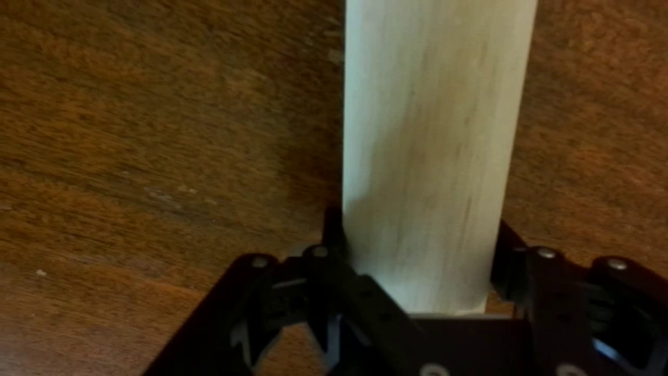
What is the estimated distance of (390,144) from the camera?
4.66 inches

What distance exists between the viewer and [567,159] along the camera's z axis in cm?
17.1

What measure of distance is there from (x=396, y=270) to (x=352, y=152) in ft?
0.142

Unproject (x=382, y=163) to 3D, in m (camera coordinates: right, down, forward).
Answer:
(0.014, -0.008, 0.121)

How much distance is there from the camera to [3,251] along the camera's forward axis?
17.9 centimetres

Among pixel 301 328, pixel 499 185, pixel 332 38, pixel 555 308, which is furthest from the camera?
pixel 301 328

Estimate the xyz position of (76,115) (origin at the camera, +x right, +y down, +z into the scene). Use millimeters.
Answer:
(-108, -31, 160)

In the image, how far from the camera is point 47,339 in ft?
0.645

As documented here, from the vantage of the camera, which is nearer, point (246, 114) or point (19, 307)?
point (246, 114)

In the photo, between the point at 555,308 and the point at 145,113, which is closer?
the point at 555,308

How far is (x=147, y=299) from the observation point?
190mm

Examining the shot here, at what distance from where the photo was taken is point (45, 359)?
0.201 metres

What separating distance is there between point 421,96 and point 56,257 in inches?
7.15

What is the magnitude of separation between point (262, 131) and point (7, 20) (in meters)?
0.104

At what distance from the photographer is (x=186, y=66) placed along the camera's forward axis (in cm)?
15.4

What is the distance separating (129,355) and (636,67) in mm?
274

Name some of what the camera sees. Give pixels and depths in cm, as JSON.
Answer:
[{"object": "rolling pin", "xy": [432, 151], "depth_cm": 11.7}]

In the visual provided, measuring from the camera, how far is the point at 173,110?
0.525 feet
